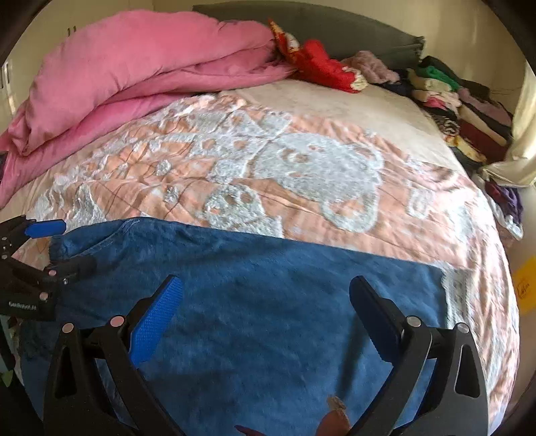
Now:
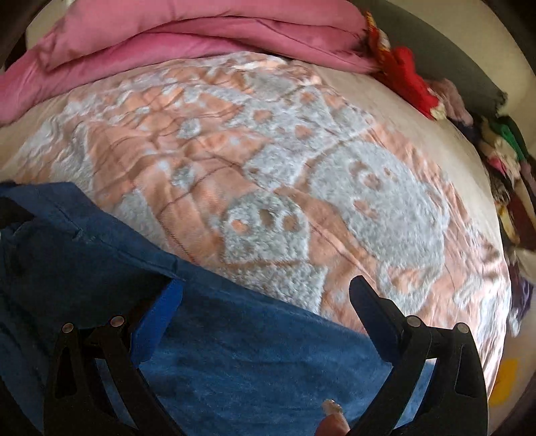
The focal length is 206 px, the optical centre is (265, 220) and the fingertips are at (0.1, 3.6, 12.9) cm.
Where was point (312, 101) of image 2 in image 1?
[240, 120]
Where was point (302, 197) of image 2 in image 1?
[248, 180]
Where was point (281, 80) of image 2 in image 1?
[215, 114]
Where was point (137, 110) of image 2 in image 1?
[119, 167]
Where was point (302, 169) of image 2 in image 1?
[246, 168]
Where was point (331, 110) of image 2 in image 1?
[257, 122]
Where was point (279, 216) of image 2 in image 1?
[237, 196]
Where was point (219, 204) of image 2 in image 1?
[198, 202]
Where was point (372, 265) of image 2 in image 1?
[314, 206]
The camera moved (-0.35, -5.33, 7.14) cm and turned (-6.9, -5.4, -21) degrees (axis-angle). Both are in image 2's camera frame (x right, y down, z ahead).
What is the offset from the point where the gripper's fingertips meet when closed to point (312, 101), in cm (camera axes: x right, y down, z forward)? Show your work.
Same point in image 1: (240, 120)
Lens distortion: too large to triangulate
Depth by eye ≈ 23.6 cm
Right of the camera ≈ 6.2 cm
Down from the camera ≈ -15.9 cm
Offset = (right, down, depth) - fingertips = (6.2, -15.9, 23.6) - (0.1, 3.6, 12.9) = (6.1, -19.5, 10.7) cm
Is that point where the fingertips would close? no
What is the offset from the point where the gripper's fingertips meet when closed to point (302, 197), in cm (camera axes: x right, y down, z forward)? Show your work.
Same point in image 1: (248, 180)
Lens distortion: small
Corrected for the turn = (248, 180) rotated by (6.9, 5.4, 21) degrees = (287, 154)
Disparity in y = 154 - 197 = -43 px
Pixels from centre = 154 - 220 = -66 px
Depth = (focal length × move down - pixels from centre × move ahead) / disparity = (206 × (-5.33) - (-66) × 7.14) / (-43) = (-1097.98 - (-471.24)) / (-43) = -626.74 / (-43) = 14.6 cm
Right of the camera = (x - centre x) × depth / focal length = (302 - 265) × 14.6 / 206 = 2.6 cm
Down from the camera = (y - centre y) × depth / focal length = (197 - 220) × 14.6 / 206 = -1.6 cm
Offset = (right, down, depth) - fingertips = (2.6, -1.6, 14.6) - (0.1, 3.6, 12.9) = (2.5, -5.2, 1.7) cm
Is that point where the fingertips would close? no
